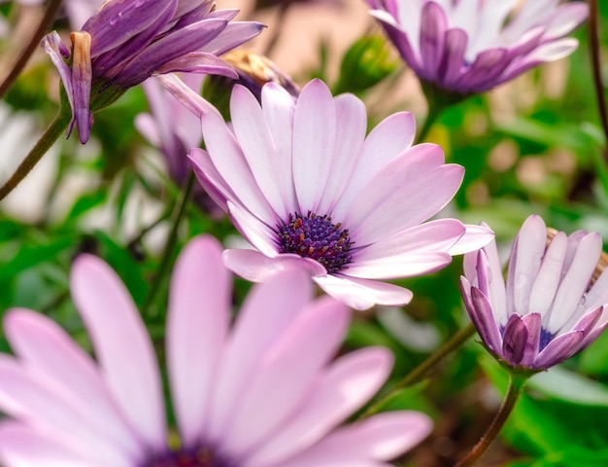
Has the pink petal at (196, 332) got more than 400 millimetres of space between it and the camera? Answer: No
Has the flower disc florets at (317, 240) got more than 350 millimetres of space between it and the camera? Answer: No
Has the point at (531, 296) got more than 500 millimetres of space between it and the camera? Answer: No
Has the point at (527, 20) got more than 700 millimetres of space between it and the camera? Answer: No
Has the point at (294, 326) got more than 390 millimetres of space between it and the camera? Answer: No
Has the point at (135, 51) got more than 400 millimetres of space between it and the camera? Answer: No
